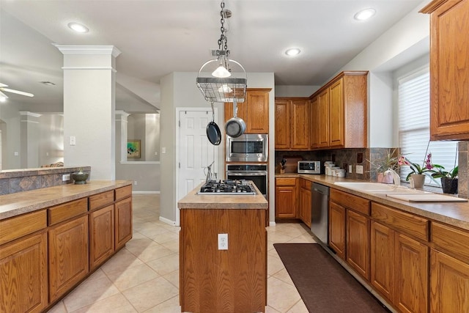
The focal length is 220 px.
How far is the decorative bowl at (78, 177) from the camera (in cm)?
263.5
